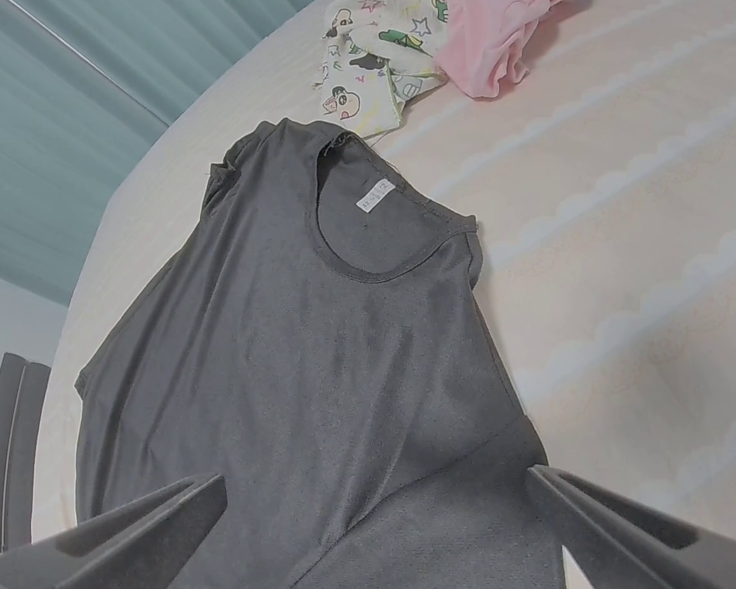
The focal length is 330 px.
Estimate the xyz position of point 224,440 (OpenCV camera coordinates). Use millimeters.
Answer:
(-114, 114, 233)

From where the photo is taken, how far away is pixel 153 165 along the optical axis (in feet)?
2.941

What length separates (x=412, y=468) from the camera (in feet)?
0.503

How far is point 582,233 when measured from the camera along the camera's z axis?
0.556 feet

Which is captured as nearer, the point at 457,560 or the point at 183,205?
the point at 457,560

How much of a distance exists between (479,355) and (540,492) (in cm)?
9.0

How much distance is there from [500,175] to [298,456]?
0.233 m

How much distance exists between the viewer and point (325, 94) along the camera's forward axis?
1.224 ft

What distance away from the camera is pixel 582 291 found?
0.515ft

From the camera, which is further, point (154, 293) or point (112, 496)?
point (154, 293)

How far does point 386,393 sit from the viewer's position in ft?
0.600

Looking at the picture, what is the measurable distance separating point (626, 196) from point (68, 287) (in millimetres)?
2870

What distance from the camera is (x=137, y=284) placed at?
1.604 feet

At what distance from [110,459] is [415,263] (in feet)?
1.412

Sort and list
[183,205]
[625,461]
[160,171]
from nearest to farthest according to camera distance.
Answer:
1. [625,461]
2. [183,205]
3. [160,171]

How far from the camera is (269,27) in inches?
46.52

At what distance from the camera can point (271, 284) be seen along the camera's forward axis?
284 mm

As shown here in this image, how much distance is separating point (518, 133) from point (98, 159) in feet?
6.431

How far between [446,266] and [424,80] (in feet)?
0.671

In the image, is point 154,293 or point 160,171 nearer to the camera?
point 154,293

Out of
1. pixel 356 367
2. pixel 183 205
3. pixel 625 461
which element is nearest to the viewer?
pixel 625 461

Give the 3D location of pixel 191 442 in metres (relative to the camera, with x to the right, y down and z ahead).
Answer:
(-0.155, 0.129, 0.251)

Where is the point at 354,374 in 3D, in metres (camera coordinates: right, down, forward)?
(-0.008, 0.050, 0.200)
